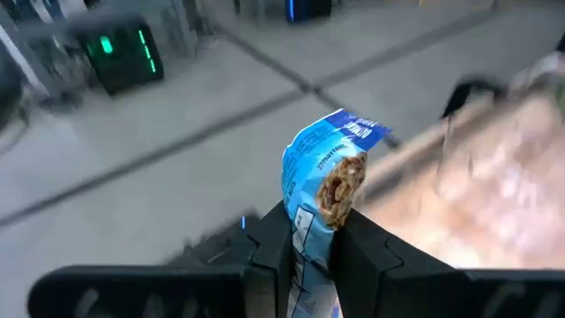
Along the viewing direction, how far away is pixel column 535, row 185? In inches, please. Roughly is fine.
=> 17 in.
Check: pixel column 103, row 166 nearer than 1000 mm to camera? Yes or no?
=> no
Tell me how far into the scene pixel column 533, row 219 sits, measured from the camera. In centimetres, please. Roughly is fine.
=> I'd estimate 38 cm.
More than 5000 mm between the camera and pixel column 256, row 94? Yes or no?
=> no
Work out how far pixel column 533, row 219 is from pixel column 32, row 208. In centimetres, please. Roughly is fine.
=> Roughly 200 cm in a straight line.
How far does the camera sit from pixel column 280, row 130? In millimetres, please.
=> Approximately 1892 mm.
